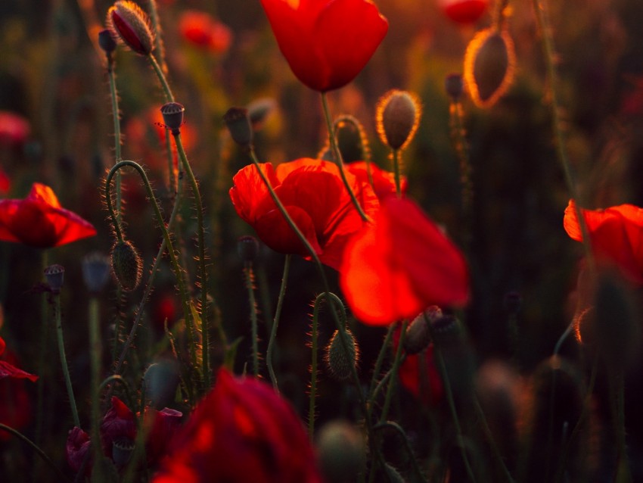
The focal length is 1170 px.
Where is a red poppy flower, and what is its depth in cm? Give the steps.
Pixel: (302, 205)
Edge pixels: (230, 191), (372, 214)
Size in pixels = sqrt((372 - 230)^2 + (214 - 191)^2) = 144 px
Physical size: about 6.2 cm
Distance = focal length * physical size / size in pixels = 1170 * 6.2 / 144 = 50.4 cm
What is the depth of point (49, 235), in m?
0.550
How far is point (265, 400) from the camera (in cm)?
36.1
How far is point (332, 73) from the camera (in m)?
0.496
